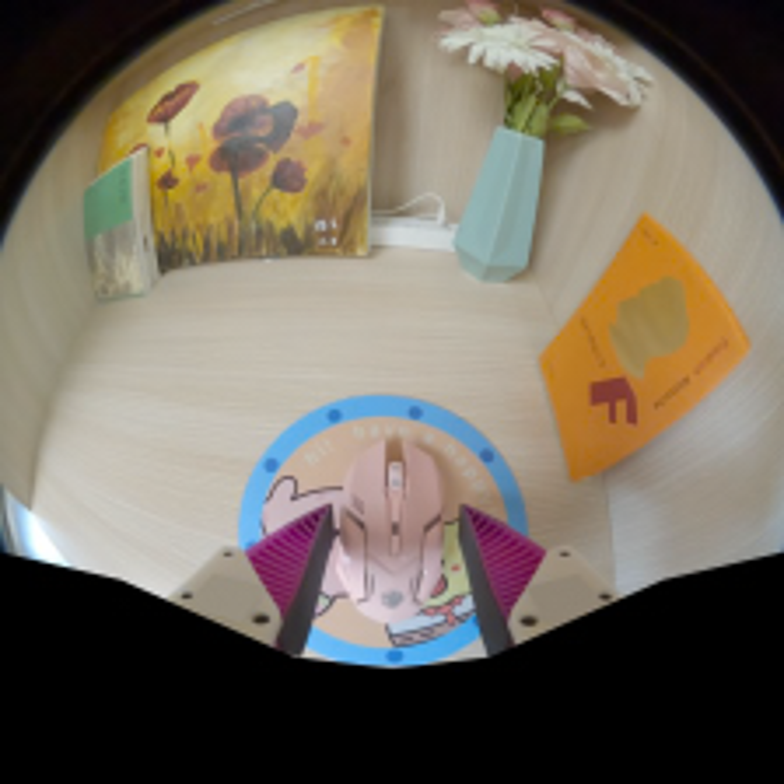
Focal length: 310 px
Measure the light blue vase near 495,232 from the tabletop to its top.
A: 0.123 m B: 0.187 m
B
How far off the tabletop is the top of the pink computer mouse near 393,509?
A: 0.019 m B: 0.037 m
B
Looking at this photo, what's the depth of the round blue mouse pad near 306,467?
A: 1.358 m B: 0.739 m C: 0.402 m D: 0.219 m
D
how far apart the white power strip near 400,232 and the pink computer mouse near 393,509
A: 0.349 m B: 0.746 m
A
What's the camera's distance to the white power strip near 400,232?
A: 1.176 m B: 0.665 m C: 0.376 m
C
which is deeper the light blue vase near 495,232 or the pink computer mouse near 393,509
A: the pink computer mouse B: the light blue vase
B
